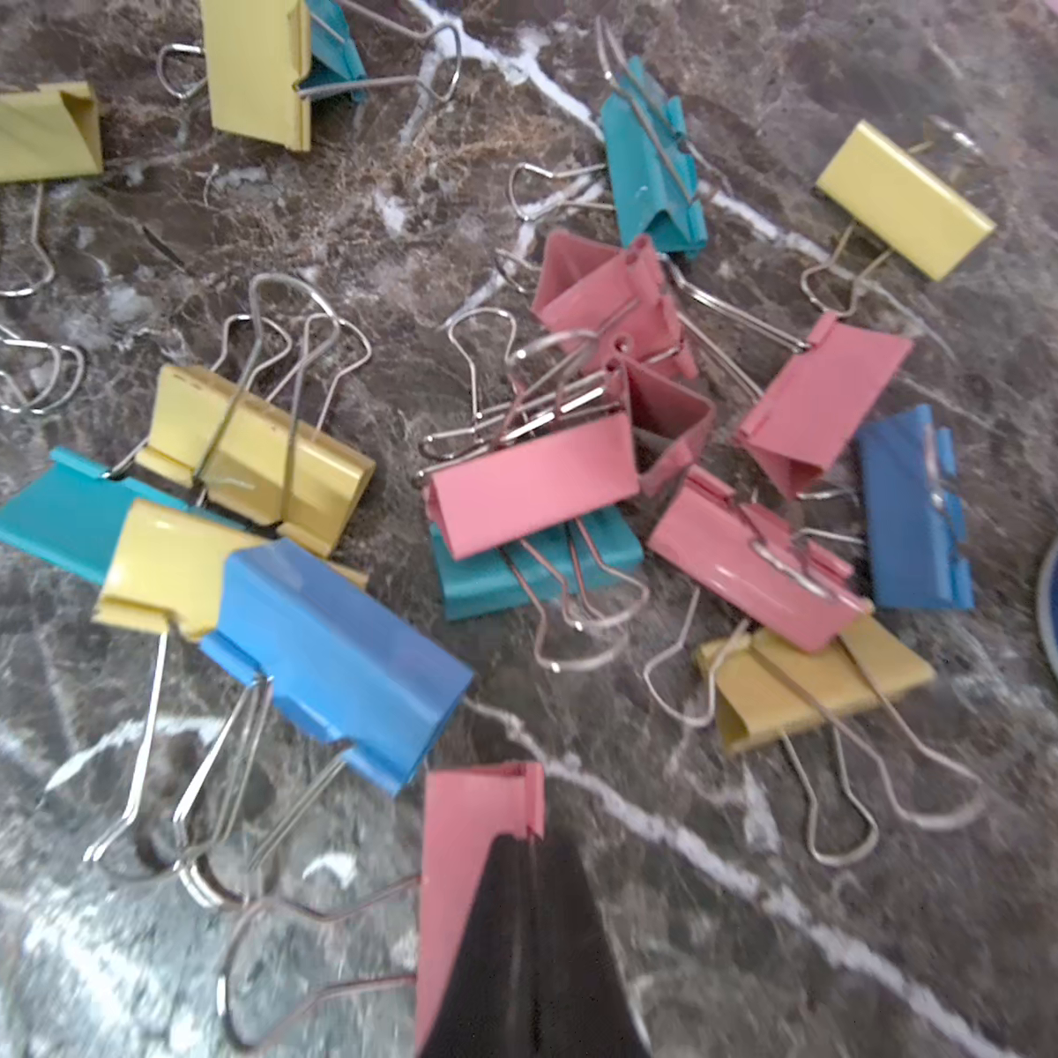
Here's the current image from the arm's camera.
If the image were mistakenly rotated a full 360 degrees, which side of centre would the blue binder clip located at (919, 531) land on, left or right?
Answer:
right
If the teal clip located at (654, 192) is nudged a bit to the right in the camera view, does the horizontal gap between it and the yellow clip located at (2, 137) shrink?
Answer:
no
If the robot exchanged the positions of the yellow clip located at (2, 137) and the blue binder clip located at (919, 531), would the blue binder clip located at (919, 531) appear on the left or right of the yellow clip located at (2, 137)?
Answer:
left
